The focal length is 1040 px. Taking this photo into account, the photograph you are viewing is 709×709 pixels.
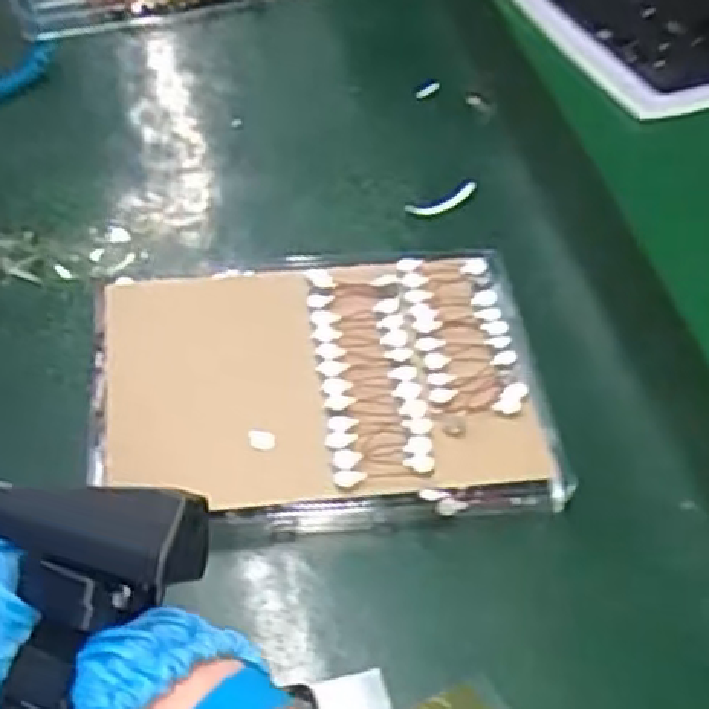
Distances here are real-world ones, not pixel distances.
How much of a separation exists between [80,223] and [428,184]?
0.681ft

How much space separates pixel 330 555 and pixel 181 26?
1.577 ft

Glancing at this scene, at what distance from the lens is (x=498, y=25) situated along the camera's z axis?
83.6 cm

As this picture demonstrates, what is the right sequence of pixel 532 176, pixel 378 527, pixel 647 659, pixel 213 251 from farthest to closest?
pixel 532 176
pixel 213 251
pixel 378 527
pixel 647 659

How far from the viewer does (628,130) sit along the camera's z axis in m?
0.722

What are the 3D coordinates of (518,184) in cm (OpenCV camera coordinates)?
(9.9, -10.1, 64.9)

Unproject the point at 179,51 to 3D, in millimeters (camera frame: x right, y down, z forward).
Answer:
(-123, -209, 757)

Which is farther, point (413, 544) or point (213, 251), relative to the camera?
point (213, 251)

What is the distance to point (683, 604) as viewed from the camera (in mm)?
438

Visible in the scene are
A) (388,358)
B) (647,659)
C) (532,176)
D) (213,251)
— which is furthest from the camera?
(532,176)

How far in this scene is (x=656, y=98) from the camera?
2.469 ft

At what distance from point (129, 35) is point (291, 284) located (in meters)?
0.326

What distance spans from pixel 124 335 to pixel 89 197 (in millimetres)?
134

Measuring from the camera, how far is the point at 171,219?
24.11 inches

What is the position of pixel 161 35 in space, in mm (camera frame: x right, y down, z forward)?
(-140, -225, 778)

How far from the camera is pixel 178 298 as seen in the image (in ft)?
1.826

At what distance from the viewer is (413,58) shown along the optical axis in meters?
0.772

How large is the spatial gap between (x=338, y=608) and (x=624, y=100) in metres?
0.470

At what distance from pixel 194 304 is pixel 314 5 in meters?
0.368

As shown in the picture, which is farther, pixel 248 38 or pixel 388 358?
pixel 248 38

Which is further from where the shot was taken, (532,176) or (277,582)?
(532,176)

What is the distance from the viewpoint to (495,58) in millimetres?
779

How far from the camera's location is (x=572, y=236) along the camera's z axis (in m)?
0.618
